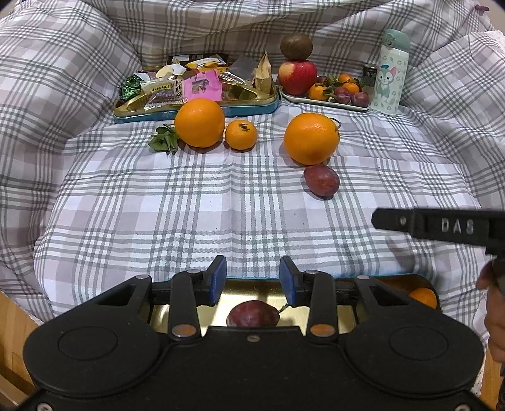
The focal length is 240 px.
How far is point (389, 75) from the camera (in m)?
0.37
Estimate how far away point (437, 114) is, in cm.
36.2
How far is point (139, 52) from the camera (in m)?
0.41
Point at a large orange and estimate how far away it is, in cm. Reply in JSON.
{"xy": [311, 138], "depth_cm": 26.9}
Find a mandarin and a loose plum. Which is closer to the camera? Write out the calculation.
Mandarin: pixel (240, 135), depth: about 30.0 cm
Loose plum: pixel (321, 180), depth: about 25.8 cm
Depths: 25.8 < 30.0
Closer: loose plum
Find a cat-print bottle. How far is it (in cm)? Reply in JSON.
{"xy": [390, 71], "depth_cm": 36.1}
